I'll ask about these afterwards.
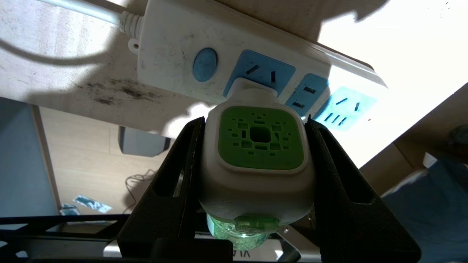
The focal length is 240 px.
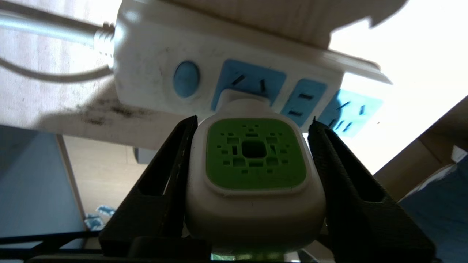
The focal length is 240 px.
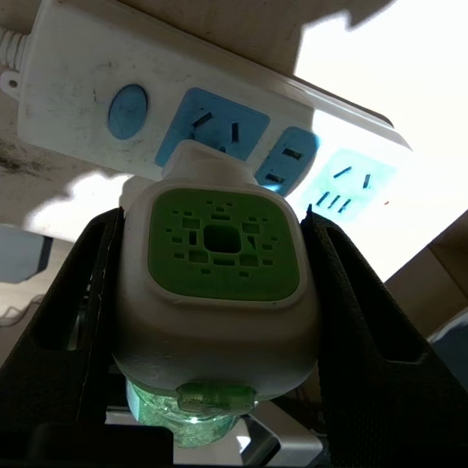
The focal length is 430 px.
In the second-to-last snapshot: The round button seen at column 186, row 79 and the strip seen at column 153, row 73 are 1.7 cm apart.
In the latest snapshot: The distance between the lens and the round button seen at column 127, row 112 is 15.6 cm.
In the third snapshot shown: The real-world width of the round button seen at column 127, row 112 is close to 1.3 cm.
